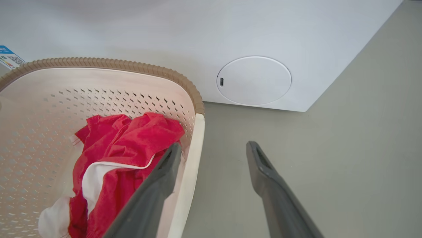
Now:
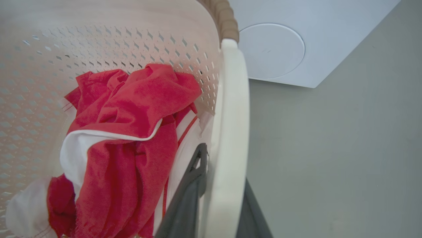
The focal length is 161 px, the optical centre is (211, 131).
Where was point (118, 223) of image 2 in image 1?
out of view
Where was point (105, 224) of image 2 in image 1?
out of view
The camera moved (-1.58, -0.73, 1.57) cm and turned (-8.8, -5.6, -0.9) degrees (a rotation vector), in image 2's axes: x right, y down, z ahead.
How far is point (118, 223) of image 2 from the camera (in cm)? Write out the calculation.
Match in image 1: out of view, so can't triangulate
Depth by eye ~ 14.0 cm
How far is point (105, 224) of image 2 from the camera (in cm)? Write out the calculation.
Match in image 1: out of view, so can't triangulate
Depth by eye ~ 13.6 cm
